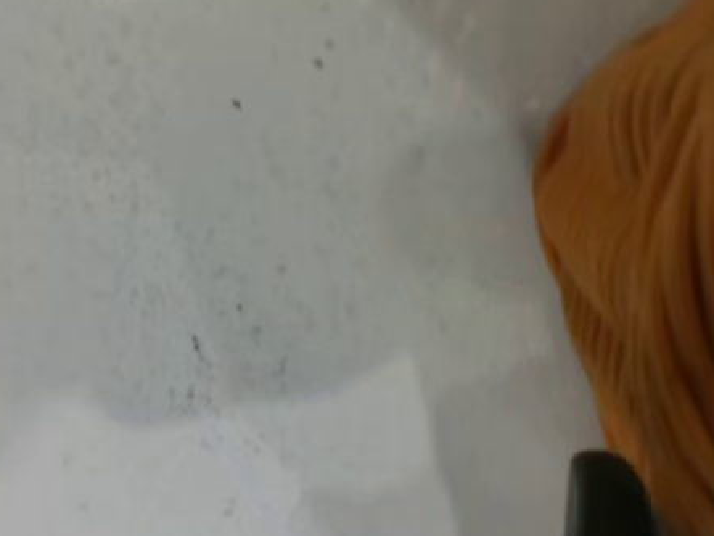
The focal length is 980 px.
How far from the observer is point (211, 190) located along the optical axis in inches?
6.53

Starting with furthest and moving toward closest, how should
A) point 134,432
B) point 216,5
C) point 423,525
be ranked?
point 423,525 → point 134,432 → point 216,5

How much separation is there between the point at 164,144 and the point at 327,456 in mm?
68

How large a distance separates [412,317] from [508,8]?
0.191 feet

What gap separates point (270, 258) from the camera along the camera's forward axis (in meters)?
0.173

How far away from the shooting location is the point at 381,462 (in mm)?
195

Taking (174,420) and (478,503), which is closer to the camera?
(174,420)

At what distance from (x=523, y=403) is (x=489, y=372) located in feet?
0.038

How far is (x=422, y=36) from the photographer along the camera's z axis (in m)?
0.167

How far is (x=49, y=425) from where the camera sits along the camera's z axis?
172 millimetres

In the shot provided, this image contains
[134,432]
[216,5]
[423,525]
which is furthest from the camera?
[423,525]

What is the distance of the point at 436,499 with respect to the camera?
202 millimetres

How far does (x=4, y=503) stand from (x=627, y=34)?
5.43 inches

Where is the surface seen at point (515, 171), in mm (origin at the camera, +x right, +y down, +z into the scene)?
(29, -18, 181)

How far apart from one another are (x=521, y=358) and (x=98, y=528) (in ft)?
0.282

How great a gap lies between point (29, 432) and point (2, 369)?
0.041 ft

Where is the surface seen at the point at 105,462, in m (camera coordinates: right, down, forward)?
(-0.044, 0.034, 0.177)

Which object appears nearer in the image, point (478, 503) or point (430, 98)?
point (430, 98)

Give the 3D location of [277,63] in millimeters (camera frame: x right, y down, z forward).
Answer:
(-13, -33, 162)

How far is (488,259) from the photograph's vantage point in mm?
186

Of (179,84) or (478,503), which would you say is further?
(478,503)

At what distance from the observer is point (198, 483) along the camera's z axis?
18.4 cm

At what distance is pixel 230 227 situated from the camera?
169mm
